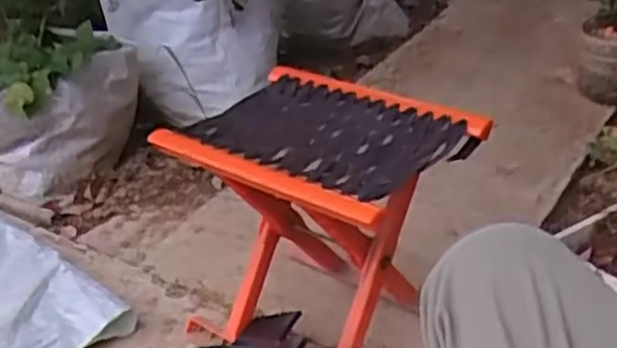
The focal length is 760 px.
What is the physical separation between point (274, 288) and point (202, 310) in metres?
0.115

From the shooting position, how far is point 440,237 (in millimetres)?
1239

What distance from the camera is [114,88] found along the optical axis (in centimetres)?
153.3

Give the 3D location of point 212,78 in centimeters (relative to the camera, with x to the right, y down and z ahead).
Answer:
(-20.7, -20.7, 165.3)

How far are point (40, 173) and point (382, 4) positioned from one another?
986 millimetres

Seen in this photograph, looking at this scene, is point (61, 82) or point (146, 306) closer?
point (146, 306)

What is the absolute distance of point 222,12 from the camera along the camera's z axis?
62.84 inches

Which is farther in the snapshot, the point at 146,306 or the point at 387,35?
the point at 387,35

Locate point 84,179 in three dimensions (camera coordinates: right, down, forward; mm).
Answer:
(-447, 11, 1512)

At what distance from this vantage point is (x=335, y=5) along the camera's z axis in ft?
6.241

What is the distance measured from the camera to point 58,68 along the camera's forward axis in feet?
4.887

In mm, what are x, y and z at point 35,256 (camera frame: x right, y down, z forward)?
(-466, 141, 1291)

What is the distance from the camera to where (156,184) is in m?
1.479

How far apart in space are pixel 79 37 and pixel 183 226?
56.5 cm

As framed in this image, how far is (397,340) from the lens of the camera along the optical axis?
3.528ft

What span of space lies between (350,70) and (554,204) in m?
0.794

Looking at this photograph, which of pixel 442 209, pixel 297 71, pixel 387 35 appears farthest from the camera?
pixel 387 35

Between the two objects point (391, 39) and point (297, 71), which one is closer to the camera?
point (297, 71)

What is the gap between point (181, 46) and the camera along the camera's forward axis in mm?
1620

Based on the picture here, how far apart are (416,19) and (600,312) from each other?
64.17 inches

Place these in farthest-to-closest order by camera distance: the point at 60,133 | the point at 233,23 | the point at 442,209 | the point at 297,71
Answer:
the point at 233,23, the point at 60,133, the point at 442,209, the point at 297,71

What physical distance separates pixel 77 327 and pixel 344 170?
511 mm

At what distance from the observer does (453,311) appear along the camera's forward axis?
50.1 cm
